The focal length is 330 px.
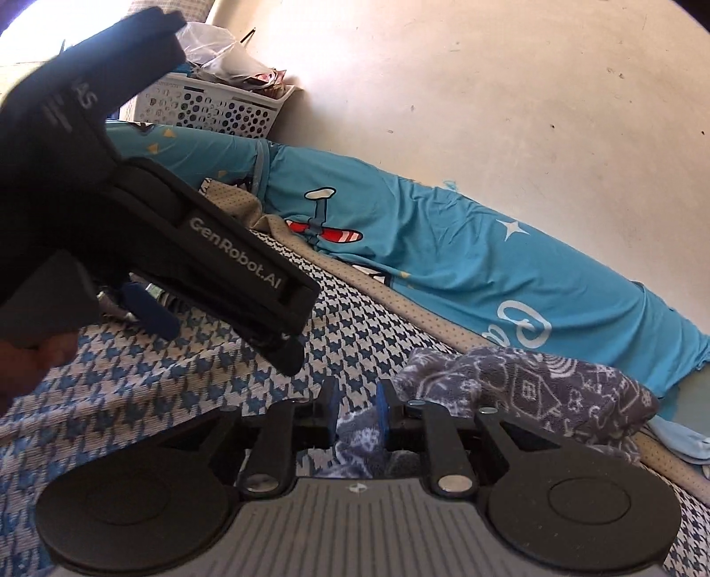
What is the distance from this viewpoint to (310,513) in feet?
0.159

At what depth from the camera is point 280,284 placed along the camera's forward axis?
10.3 cm

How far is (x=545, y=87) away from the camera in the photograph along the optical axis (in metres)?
0.383

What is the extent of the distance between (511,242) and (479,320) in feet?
0.368

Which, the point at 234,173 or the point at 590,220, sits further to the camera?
the point at 234,173

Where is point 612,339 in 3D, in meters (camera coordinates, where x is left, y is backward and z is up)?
(-0.310, -0.313, -0.039)

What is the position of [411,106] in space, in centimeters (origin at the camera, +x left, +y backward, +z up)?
(-10.2, -53.4, 37.7)

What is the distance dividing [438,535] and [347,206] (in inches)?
20.84

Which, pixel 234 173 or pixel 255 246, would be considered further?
pixel 234 173

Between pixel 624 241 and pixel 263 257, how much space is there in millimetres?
502

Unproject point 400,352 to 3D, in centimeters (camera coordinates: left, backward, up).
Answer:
(-4.6, -34.5, -4.8)

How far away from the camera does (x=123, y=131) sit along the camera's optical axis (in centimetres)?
37.4

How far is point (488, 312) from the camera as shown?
40.4cm

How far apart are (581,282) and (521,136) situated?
0.258m

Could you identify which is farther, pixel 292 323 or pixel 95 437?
pixel 95 437

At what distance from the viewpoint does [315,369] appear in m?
0.286

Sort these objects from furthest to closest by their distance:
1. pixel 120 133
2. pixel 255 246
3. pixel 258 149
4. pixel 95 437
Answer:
pixel 258 149 → pixel 120 133 → pixel 95 437 → pixel 255 246

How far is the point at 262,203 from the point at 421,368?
512mm

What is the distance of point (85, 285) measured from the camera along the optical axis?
3.88 inches

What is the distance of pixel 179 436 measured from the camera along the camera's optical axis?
71 mm

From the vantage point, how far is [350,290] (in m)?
0.457

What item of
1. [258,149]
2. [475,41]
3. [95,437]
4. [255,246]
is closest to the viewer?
[255,246]

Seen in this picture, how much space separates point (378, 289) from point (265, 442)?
1.271 ft
